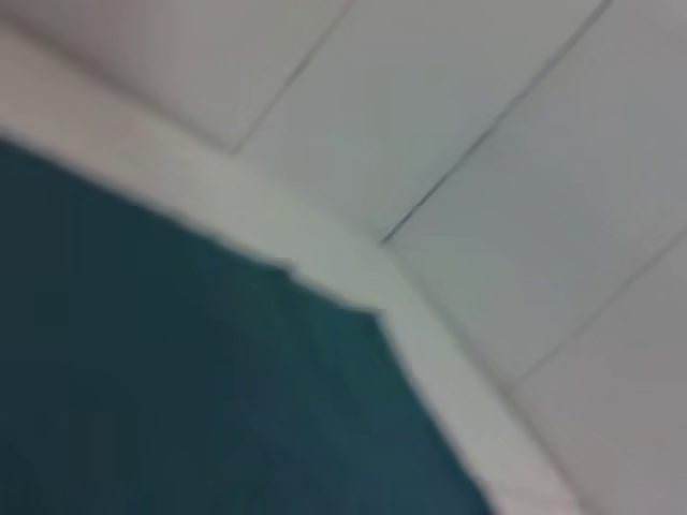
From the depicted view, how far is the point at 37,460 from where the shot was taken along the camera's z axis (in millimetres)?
319

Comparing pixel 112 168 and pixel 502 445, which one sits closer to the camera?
pixel 112 168

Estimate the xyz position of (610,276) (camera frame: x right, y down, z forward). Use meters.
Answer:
(0.404, 0.021, 0.974)

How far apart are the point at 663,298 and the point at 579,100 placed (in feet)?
1.210

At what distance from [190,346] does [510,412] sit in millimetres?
653

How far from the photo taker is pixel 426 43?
101.7 cm

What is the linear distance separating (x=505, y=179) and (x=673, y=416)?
0.470 m

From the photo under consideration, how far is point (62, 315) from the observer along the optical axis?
423mm

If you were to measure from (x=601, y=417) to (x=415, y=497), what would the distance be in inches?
18.12

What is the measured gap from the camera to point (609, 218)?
1.002 m

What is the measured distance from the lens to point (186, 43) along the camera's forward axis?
0.865 metres

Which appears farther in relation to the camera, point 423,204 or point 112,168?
point 423,204

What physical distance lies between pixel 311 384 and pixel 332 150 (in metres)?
0.561

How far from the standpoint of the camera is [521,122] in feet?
3.780

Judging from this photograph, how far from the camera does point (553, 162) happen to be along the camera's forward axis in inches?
42.92

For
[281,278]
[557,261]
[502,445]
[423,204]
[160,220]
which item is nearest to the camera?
[160,220]

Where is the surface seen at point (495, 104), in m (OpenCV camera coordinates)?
(0.280, -0.278, 1.159)

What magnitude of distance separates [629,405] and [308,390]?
53.2 centimetres

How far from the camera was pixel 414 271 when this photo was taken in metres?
1.204

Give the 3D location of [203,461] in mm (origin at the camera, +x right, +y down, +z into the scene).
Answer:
(-82, 124, 407)

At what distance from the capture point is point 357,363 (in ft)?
2.334

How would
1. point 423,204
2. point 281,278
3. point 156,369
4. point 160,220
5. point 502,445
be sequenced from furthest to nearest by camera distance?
1. point 423,204
2. point 502,445
3. point 281,278
4. point 160,220
5. point 156,369

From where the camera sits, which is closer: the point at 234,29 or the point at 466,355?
the point at 234,29
